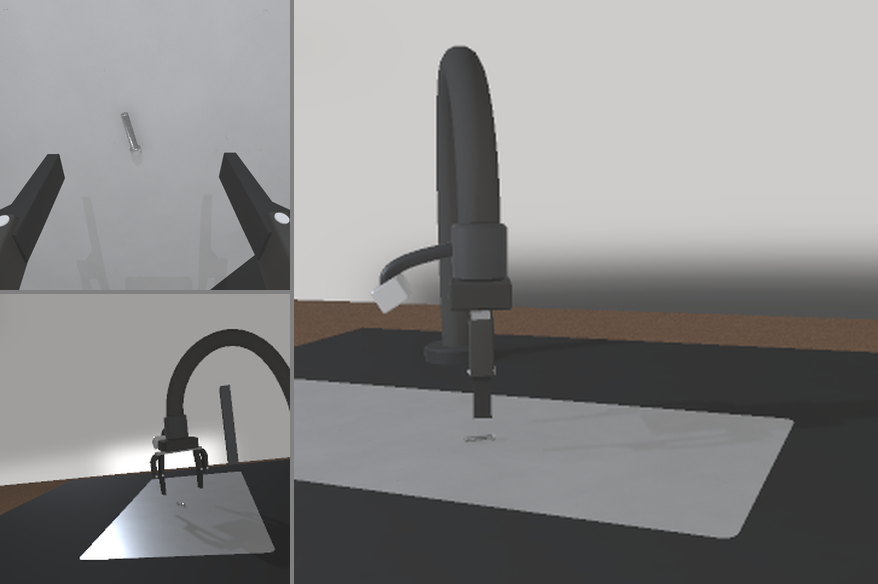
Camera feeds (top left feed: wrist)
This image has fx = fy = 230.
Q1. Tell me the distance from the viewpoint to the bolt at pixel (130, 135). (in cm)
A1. ~14.6 centimeters.

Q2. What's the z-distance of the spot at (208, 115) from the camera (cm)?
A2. ~14.6 centimeters.

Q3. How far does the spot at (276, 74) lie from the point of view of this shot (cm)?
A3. ~13.3 centimeters.

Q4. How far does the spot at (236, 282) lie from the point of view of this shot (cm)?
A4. ~24.1 centimeters.

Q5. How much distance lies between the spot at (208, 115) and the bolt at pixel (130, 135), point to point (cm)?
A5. ~5.1 centimeters.

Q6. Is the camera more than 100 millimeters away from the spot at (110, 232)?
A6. Yep.

